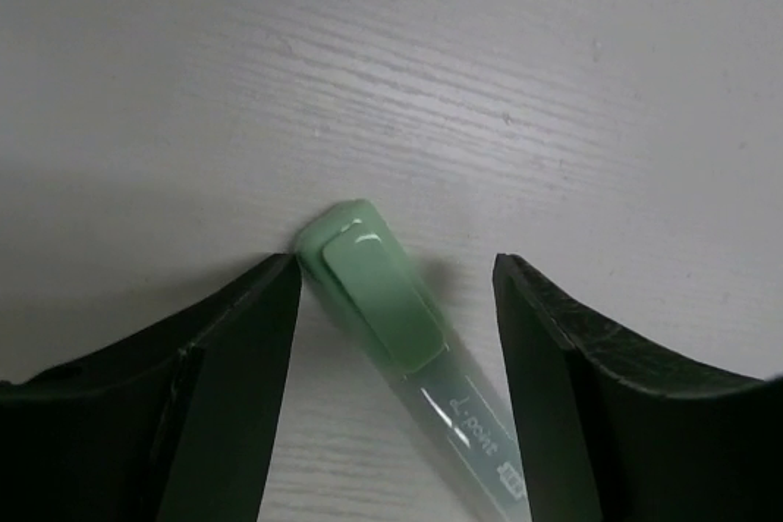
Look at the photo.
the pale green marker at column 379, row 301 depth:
0.145 metres.
